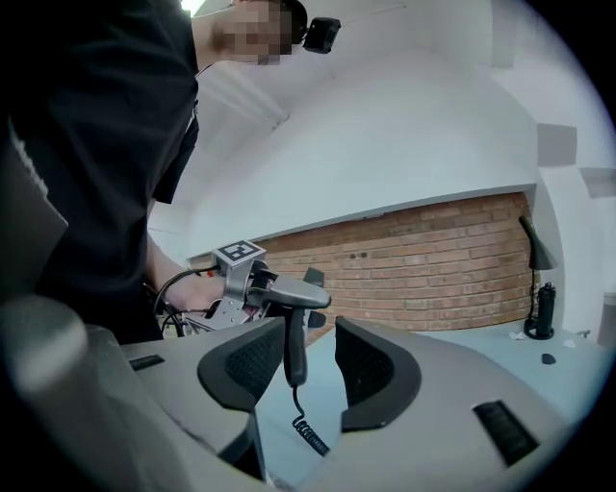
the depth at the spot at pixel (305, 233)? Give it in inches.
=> 43.4 inches
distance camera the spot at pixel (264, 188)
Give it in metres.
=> 1.267 metres
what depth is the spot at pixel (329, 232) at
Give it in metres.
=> 0.986 metres
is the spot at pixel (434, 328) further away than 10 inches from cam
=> Yes
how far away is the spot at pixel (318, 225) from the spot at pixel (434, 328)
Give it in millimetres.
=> 895 millimetres
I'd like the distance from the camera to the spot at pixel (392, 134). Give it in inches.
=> 26.0 inches
